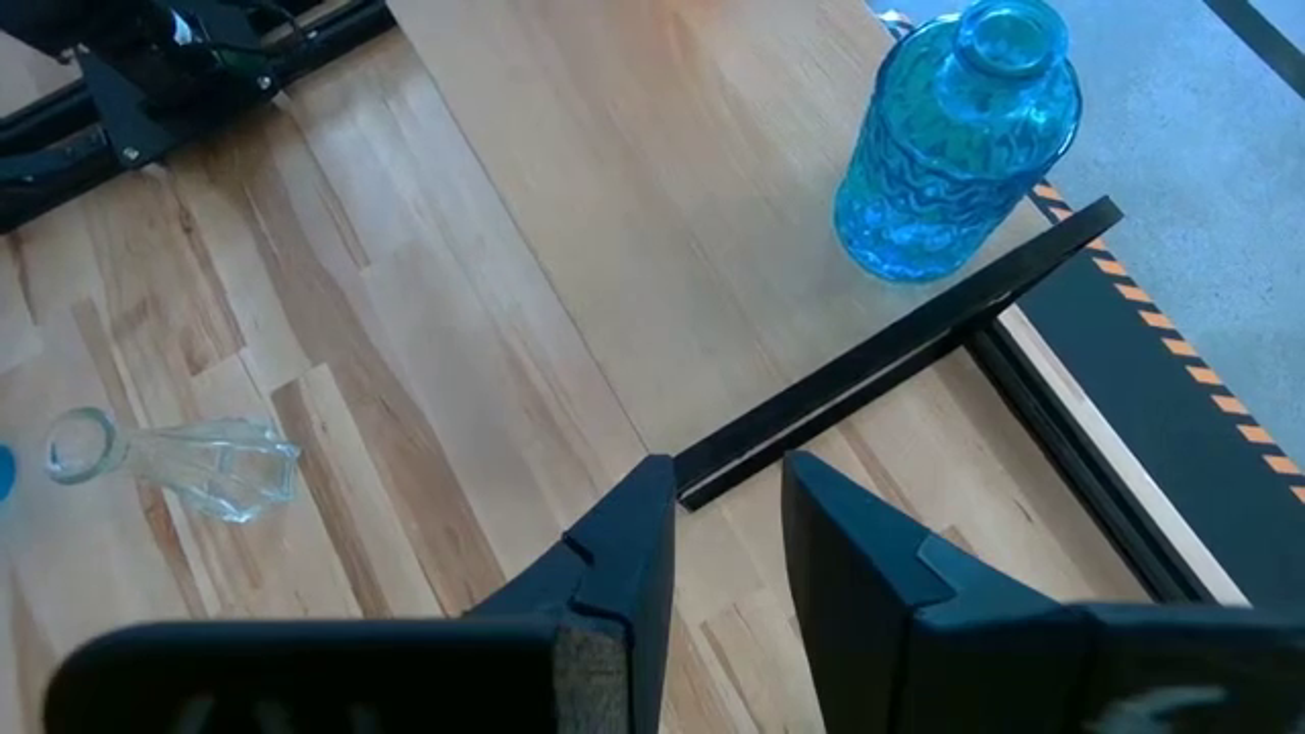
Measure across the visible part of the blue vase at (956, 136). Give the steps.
True size ≈ 6.2 cm
Endpoints: (879, 67), (1023, 197)
Apparent size = √((1023 - 879)² + (197 - 67)²) = 194 px
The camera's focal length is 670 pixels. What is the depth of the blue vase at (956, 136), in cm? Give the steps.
Depth = focal length × true size / apparent size = 670 × 6.2 / 194 = 21.4 cm
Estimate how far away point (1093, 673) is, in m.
0.040
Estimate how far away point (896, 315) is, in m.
0.277
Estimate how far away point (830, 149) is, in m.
0.298
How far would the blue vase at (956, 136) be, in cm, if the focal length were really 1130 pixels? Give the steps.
Depth = focal length × true size / apparent size = 1130 × 6.2 / 194 = 36.1 cm
